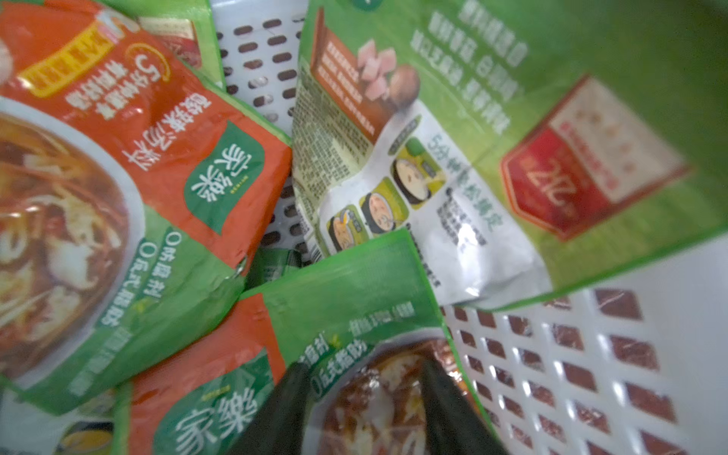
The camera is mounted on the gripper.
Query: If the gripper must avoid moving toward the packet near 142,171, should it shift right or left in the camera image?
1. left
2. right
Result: 2
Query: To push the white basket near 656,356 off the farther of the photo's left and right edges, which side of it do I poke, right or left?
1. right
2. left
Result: 1
